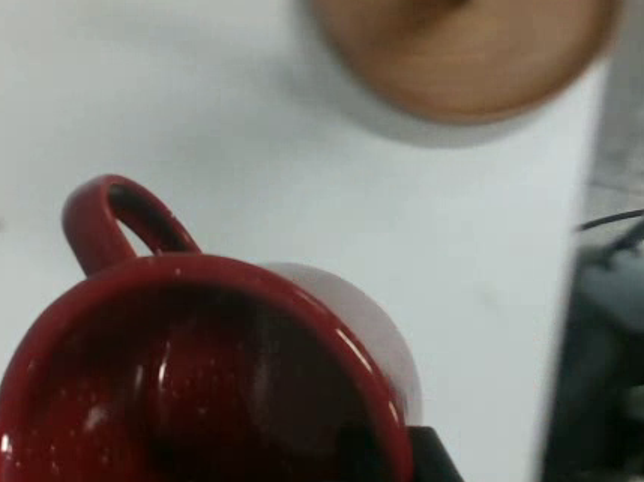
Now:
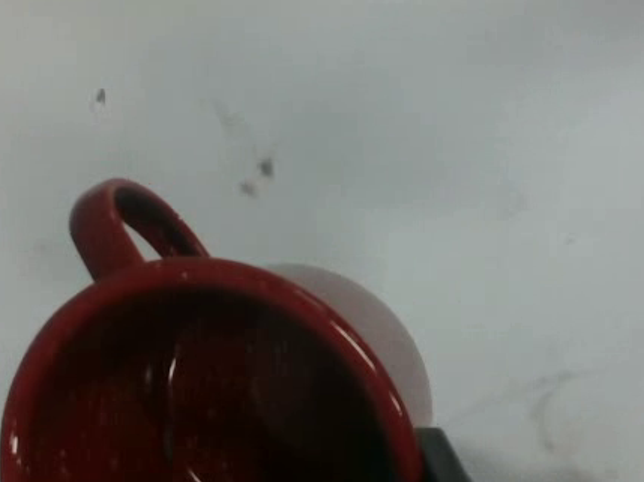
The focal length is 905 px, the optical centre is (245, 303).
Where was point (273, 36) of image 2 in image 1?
[8, 119]
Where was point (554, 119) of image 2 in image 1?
[222, 215]
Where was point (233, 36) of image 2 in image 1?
out of view
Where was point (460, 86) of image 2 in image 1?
[153, 180]
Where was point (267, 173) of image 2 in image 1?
out of view
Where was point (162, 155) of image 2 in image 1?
out of view
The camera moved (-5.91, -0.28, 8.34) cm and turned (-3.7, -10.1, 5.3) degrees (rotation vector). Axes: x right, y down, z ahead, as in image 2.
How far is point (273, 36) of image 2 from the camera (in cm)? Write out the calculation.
Match in image 1: (8, 119)
Lens distortion: small
Corrected for the turn = (8, 119) rotated by (3.7, 10.1, -5.3) degrees = (152, 79)
Disparity in x = 152 − 273 = -121 px
Pixels from centre = 152 − 245 = -93 px
Depth = (focal length × move right − pixels from centre × move ahead) ÷ disparity = (905 × (-5.91) − (-93) × 8.34) ÷ (-121) = (-5348.55 − (-775.62)) ÷ (-121) = -4572.93 ÷ (-121) = 37.8 cm
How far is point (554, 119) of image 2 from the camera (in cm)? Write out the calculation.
Match in image 1: (222, 215)
Lens distortion: small
Corrected for the turn = (222, 215) rotated by (3.7, 10.1, -5.3) degrees = (372, 149)
Disparity in x = 372 − 554 = -182 px
Pixels from centre = 372 − 245 = 127 px
Depth = (focal length × move right − pixels from centre × move ahead) ÷ disparity = (905 × (-5.91) − 127 × 8.34) ÷ (-182) = (-5348.55 − 1059.18) ÷ (-182) = -6407.73 ÷ (-182) = 35.2 cm
